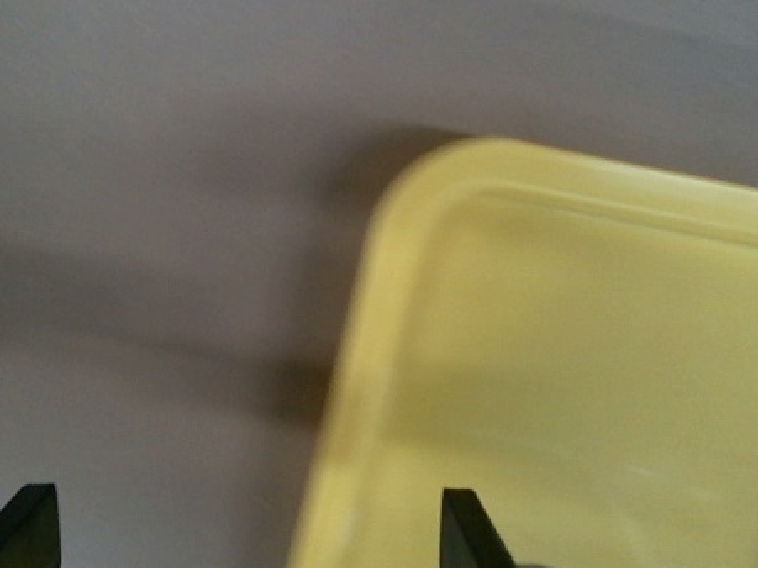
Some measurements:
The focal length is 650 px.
How would the gripper need to translate, in its own coordinates, for its tips to touch the yellow tray at pixel <589, 341>? In m, please. Answer in a sentence.

For the tool tip to get to the yellow tray at pixel <589, 341>, move it 0.124 meters right, 0.021 meters up and 0.089 meters forward.

